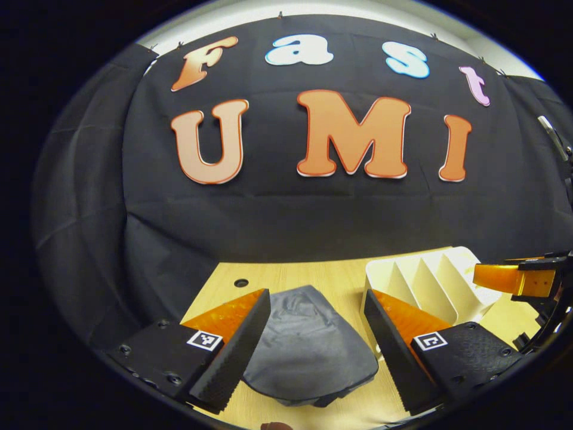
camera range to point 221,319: 97 millimeters
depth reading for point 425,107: 379 millimeters
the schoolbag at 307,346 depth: 299 millimeters
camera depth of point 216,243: 666 millimeters
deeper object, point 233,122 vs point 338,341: point 233,122
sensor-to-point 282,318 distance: 390 millimeters
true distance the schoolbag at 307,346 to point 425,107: 788 millimeters
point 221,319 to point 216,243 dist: 611 millimeters
